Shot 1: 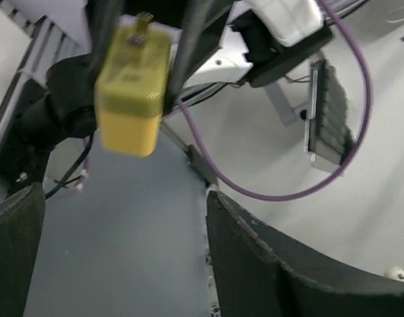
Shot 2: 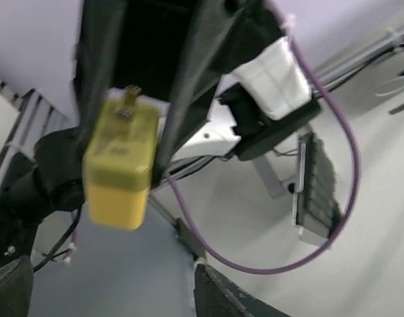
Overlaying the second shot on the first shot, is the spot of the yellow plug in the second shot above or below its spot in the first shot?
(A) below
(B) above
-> A
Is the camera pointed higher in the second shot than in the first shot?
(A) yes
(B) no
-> A
